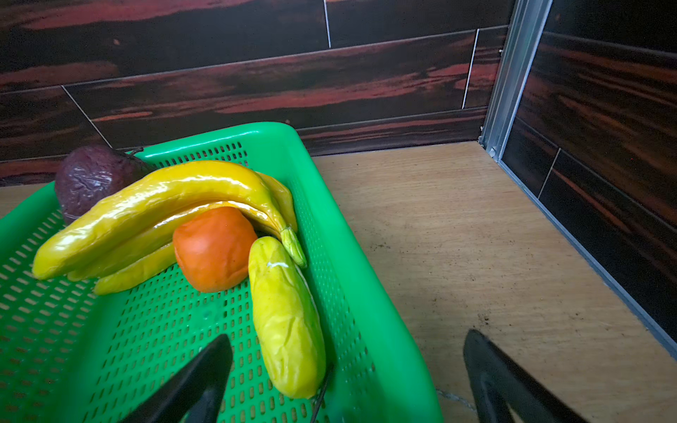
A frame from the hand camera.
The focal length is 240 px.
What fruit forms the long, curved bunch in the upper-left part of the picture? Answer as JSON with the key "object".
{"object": "bananas"}
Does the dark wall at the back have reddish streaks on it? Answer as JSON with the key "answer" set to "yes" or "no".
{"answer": "yes"}
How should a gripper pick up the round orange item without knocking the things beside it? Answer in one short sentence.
Come down from above, close gently around its sides, and lift it straight up.
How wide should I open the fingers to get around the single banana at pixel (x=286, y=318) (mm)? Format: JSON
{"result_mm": 42}
